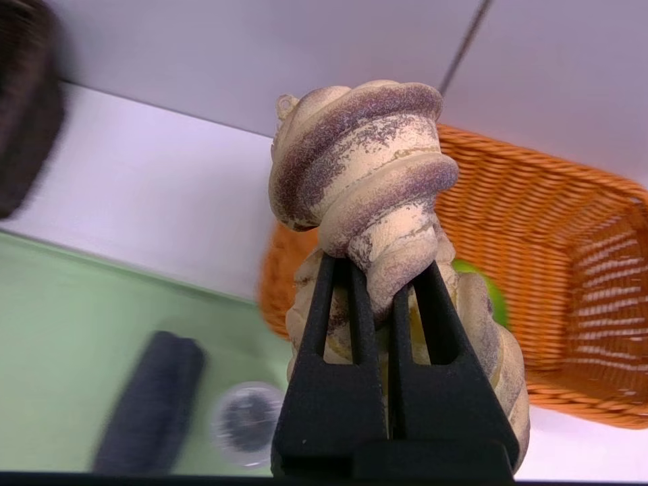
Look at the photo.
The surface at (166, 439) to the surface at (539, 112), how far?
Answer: 352 millimetres
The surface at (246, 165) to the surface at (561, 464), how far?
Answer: 381 millimetres
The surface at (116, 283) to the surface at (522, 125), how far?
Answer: 354 millimetres
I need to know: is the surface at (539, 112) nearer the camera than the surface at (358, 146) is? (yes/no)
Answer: No
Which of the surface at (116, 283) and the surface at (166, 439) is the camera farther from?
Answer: The surface at (116, 283)
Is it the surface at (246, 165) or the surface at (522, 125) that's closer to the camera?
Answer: The surface at (522, 125)
